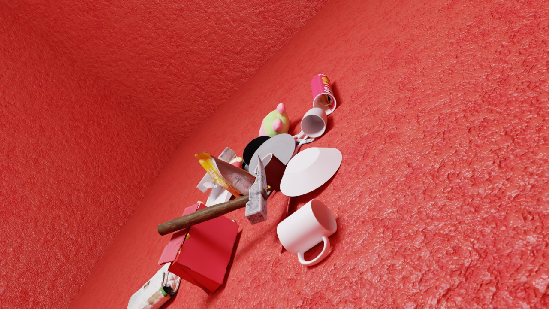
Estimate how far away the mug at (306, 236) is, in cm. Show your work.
Edge pixels: (285, 248), (332, 214)
True size across the line of sight ~ 11.1 cm
Apparent size = sqrt((332 - 285)**2 + (248 - 214)**2) = 58 px
Focal length ~ 390 px
Depth = focal length * true size / apparent size = 390 * 11.1 / 58 = 74.6 cm
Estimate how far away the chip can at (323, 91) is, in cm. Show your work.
Edge pixels: (323, 74), (326, 114)
True size across the line of sight ~ 13.2 cm
Apparent size = sqrt((326 - 323)**2 + (114 - 74)**2) = 40 px
Depth = focal length * true size / apparent size = 390 * 13.2 / 40 = 128.7 cm
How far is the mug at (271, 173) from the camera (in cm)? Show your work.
Edge pixels: (249, 163), (280, 189)
True size across the line of sight ~ 11.1 cm
Apparent size = sqrt((280 - 249)**2 + (189 - 163)**2) = 40 px
Depth = focal length * true size / apparent size = 390 * 11.1 / 40 = 108.2 cm
